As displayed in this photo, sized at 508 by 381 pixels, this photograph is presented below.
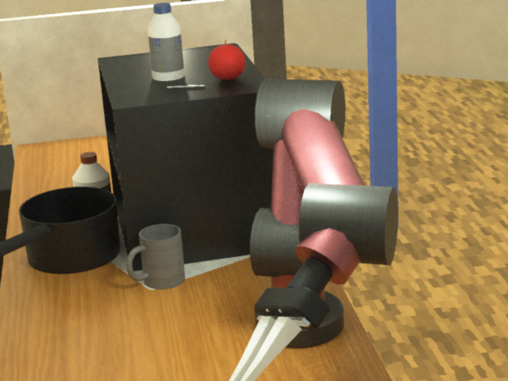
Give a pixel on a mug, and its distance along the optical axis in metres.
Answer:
(159, 257), 1.801 metres

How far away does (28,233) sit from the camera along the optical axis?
1808 millimetres

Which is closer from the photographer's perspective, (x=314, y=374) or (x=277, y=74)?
(x=314, y=374)

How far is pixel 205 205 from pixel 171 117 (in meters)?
0.17

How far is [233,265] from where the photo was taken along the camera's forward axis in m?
1.89

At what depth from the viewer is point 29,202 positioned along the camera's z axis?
197.4 centimetres

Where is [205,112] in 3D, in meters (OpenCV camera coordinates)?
(-0.080, -0.129, 1.816)

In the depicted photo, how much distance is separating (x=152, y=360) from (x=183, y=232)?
327mm

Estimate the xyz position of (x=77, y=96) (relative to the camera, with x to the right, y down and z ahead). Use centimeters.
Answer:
(-40.5, -21.6, 253.5)

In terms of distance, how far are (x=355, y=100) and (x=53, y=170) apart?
2.74 metres

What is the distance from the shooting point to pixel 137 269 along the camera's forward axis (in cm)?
189.2

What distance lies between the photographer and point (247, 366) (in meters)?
1.36

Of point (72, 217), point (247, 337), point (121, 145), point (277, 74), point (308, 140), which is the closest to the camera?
point (308, 140)

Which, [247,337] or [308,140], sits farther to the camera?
[247,337]

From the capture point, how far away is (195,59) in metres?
2.04

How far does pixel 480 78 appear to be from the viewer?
513.0 cm

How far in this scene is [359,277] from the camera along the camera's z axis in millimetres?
3322

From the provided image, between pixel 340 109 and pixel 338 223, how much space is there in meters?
0.27
